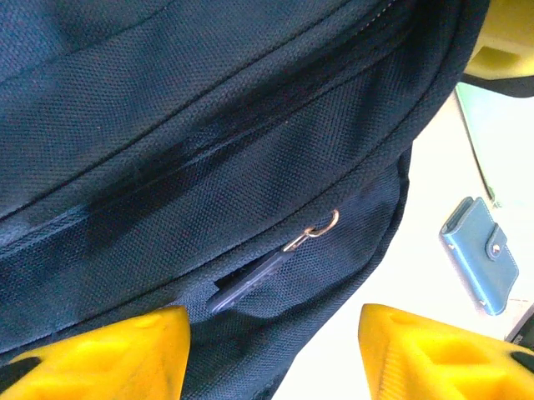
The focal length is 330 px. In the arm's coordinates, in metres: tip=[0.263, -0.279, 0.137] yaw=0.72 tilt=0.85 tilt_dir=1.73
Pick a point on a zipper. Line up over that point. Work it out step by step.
Zipper: at (254, 274)
Going straight down, the gripper lands at: (248, 314)
Error right in the picture ≈ -0.004 m
Error up in the picture ≈ 0.013 m
Picture right, in the arm's axes = (cos(yaw), sin(yaw)) = (cos(0.72), sin(0.72)) = (0.752, 0.659)
Picture up, in the arm's axes = (-sin(yaw), cos(yaw)) = (-0.659, 0.752)
Move = error right · picture right + error up · picture up = -0.004 · (0.752, 0.659) + 0.013 · (-0.659, 0.752) = (-0.012, 0.007) m
Goal = tip + move = (0.263, -0.279) + (-0.012, 0.007) = (0.251, -0.272) m
Length of the move = √((-0.012)² + 0.007²) = 0.014 m
Lined up already (within 0.02 m)? 0.014 < 0.02, so yes
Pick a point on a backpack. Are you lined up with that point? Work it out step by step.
Backpack: at (273, 131)
Going straight down, the gripper lands at: (248, 314)
Error right in the picture ≈ -0.006 m (measured parallel to the ground, though from here the point appears right of the landing spot)
Error up in the picture ≈ 0.052 m
Picture right, in the arm's axes = (cos(yaw), sin(yaw)) = (cos(0.72), sin(0.72)) = (0.752, 0.659)
Picture up, in the arm's axes = (-sin(yaw), cos(yaw)) = (-0.659, 0.752)
Move = error right · picture right + error up · picture up = -0.006 · (0.752, 0.659) + 0.052 · (-0.659, 0.752) = (-0.039, 0.035) m
Goal = tip + move = (0.263, -0.279) + (-0.039, 0.035) = (0.224, -0.244) m
Length of the move = √((-0.039)² + 0.035²) = 0.052 m
Lined up (within 0.02 m)? 0.052 ≥ 0.02, so no
